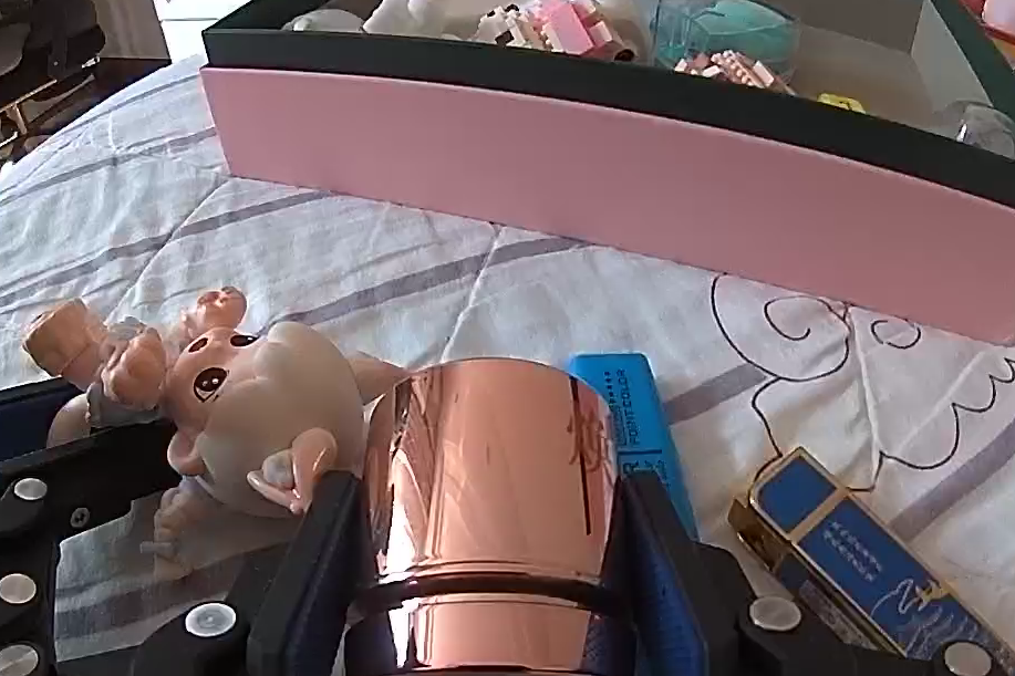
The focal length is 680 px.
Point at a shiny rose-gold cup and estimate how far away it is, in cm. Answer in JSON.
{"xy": [488, 617], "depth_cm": 8.1}
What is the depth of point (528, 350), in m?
0.174
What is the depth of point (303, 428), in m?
0.118
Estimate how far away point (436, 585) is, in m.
0.085
